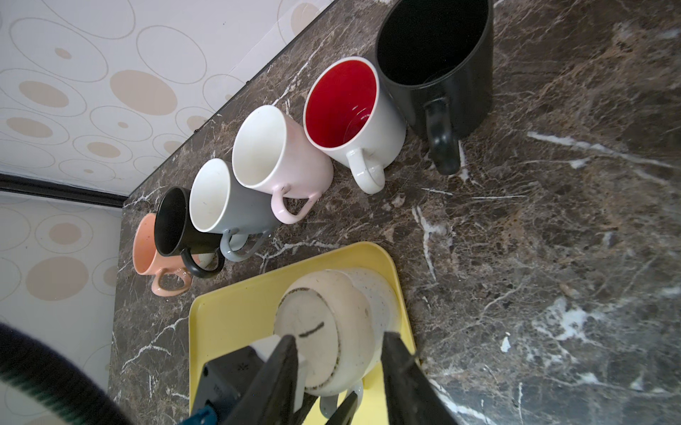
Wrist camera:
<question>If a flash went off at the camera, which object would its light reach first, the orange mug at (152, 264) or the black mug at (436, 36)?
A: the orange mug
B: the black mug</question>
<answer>B</answer>
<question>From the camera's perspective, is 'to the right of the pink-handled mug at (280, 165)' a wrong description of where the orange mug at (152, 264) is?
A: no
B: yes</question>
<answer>B</answer>
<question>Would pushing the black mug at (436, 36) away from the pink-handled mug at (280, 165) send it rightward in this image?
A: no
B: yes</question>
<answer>B</answer>
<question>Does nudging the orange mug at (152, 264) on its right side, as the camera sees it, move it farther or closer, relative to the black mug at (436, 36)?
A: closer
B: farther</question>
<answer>B</answer>
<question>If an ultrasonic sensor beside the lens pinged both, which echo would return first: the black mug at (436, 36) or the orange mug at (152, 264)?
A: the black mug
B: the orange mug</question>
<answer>A</answer>
